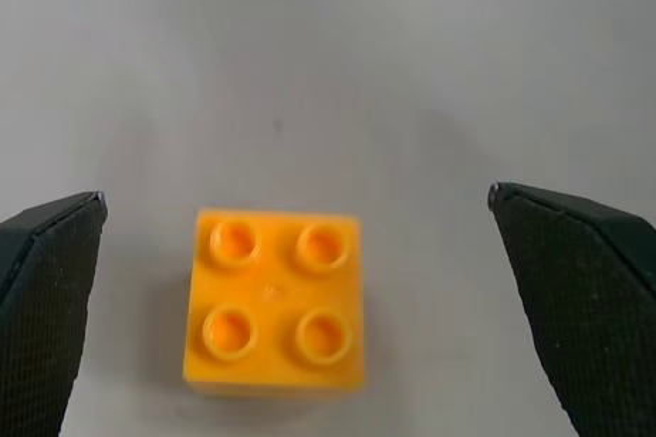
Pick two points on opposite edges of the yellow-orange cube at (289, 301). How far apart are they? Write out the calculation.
Actual size ~ 3.3 cm
Edge pixels: (189, 301), (362, 301)
Size in the image = 362 - 189 = 173 px
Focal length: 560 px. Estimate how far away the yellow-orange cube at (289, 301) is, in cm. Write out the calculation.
Distance = focal length * actual size / size in the image = 560 * 3.3 / 173 = 10.7 cm
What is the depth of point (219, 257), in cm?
11.0
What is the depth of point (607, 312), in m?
0.069
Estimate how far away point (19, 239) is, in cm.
7.2
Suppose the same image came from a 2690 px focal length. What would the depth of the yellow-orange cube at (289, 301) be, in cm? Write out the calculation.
Distance = focal length * actual size / size in the image = 2690 * 3.3 / 173 = 51.3 cm
